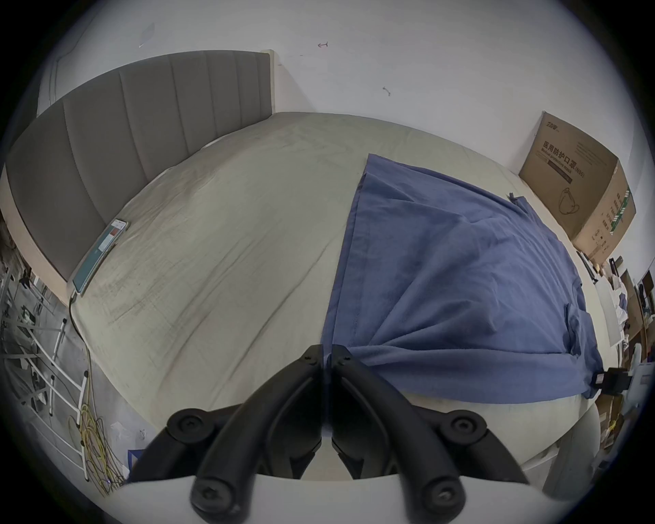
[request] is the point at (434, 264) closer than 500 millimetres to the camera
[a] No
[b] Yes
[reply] b
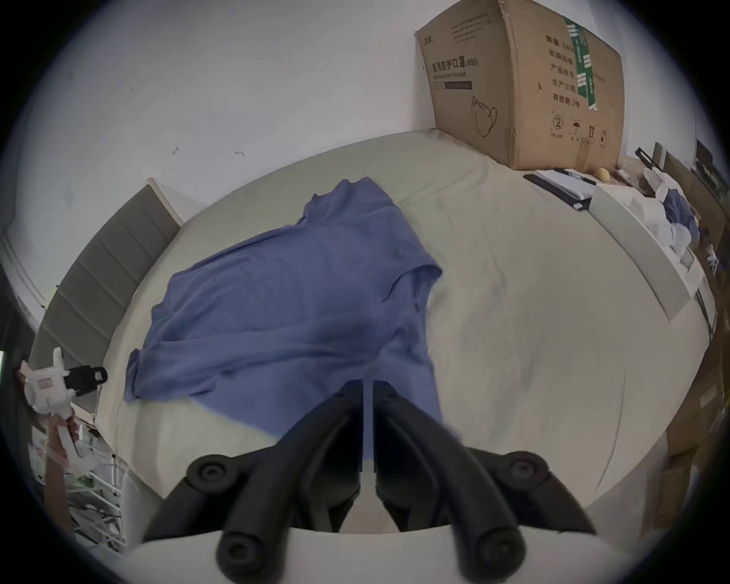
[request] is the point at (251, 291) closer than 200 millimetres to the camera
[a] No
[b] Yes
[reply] a
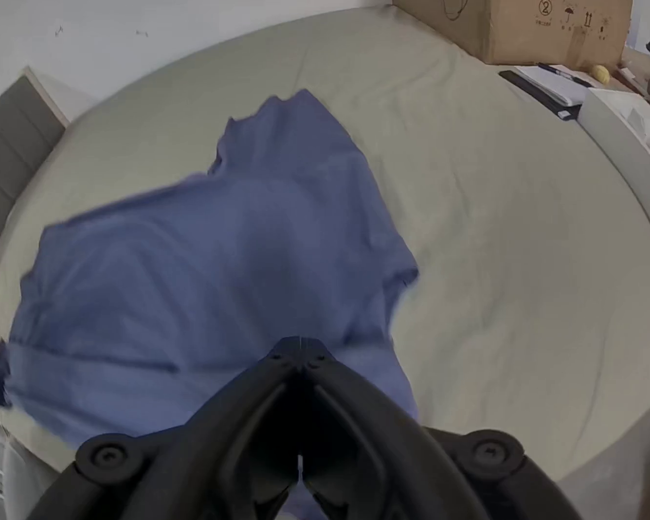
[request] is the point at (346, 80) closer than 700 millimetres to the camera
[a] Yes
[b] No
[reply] a
